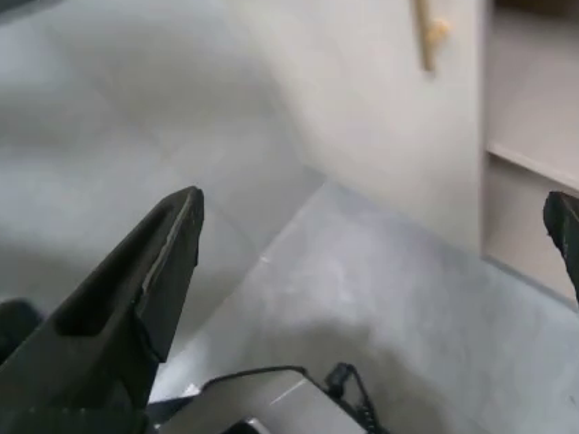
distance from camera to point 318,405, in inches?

The depth is 30.7 inches.

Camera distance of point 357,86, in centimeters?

About 51.1 centimeters from the camera.

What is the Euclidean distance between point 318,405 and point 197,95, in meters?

Close to 0.561 meters.

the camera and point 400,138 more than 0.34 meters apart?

yes

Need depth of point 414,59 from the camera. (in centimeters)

Roughly 41.2 centimeters.

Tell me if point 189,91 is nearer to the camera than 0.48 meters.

no

